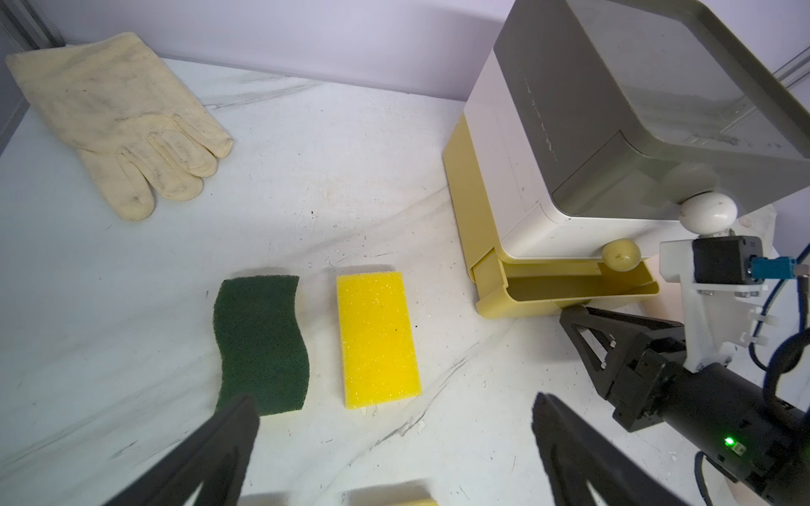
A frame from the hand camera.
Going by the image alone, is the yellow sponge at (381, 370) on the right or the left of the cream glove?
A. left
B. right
B

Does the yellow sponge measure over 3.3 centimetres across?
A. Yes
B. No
A

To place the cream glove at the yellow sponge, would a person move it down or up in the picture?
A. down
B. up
A

